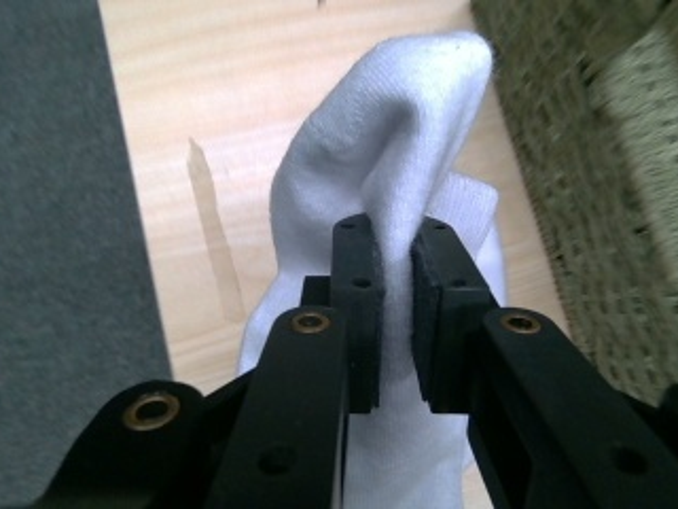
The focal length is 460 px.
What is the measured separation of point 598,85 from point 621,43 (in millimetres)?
17

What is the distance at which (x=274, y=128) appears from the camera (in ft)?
0.754

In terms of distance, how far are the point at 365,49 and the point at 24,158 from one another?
2.864 ft

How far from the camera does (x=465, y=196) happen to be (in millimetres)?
137

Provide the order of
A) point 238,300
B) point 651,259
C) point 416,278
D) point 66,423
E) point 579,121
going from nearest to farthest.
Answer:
point 416,278
point 651,259
point 579,121
point 238,300
point 66,423

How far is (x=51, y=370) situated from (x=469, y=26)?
865 millimetres

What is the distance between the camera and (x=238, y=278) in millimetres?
217

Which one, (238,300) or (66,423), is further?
(66,423)

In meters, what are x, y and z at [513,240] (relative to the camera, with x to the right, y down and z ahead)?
(0.085, -0.007, 0.220)

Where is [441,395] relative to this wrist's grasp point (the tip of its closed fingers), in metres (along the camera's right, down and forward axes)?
(0.004, 0.020, -0.027)

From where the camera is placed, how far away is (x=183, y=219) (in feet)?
0.724

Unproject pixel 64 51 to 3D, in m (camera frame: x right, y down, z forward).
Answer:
(-0.535, -0.395, 0.907)

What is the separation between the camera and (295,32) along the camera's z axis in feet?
0.785

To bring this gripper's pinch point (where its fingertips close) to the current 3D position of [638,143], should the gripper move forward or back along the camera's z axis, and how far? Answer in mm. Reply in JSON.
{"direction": "forward", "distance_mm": 33}

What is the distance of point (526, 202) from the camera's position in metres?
0.223

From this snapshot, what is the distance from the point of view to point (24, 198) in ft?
2.812

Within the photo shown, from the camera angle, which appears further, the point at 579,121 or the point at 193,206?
the point at 193,206

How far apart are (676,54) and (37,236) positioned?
96.6cm

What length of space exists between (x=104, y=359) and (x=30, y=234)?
268 mm

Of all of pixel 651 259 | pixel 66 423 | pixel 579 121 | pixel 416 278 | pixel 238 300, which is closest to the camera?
pixel 416 278

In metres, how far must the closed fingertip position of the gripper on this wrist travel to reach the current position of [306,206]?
0.033

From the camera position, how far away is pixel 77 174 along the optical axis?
2.843 feet

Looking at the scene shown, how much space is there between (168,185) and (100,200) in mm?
734

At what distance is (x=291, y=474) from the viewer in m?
0.050

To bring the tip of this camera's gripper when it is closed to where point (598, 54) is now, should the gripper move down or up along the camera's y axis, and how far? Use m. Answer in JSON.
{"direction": "up", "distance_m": 0.076}

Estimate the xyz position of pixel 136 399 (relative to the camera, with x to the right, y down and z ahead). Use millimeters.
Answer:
(-28, 20, 63)

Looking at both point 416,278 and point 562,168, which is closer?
point 416,278
